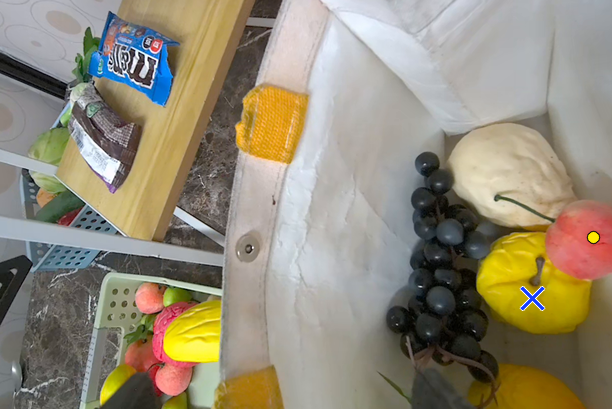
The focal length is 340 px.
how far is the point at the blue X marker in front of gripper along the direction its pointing roughly 104 mm
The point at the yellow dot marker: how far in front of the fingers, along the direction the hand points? roughly 88 mm
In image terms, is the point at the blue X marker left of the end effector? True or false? false
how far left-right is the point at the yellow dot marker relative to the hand 165 mm right
